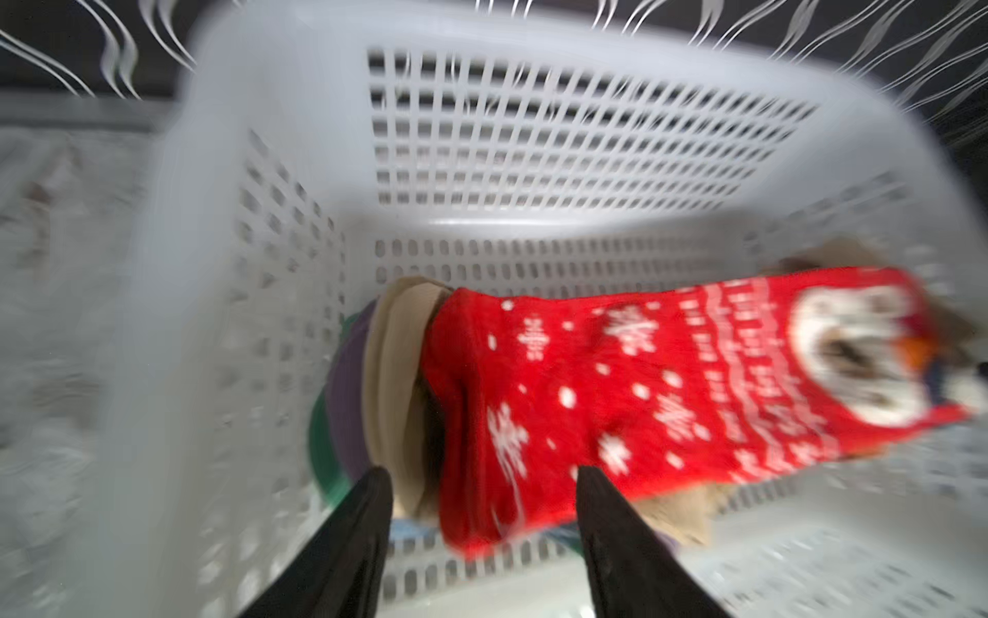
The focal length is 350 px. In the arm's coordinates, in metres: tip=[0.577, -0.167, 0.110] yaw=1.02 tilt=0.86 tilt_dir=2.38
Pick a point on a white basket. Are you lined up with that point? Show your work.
White basket: pixel (502, 155)
Going straight down, the gripper lands at: (472, 480)
Error right in the image ≈ 0.018 m
Error up in the image ≈ 0.143 m
Image right, in the arm's axes = (cos(yaw), sin(yaw)) = (cos(1.02), sin(1.02)) = (0.523, 0.852)
Image up, in the arm's axes = (-sin(yaw), cos(yaw)) = (-0.852, 0.523)
Move = error right × image right + error up × image up = 0.018 × (0.523, 0.852) + 0.143 × (-0.852, 0.523) = (-0.112, 0.090) m
Goal = tip + move = (0.577, -0.167) + (-0.112, 0.090) = (0.465, -0.077) m
Distance to move = √((-0.112)² + 0.090²) = 0.144 m
Lined up (within 0.02 m)? 0.144 ≥ 0.02, so no
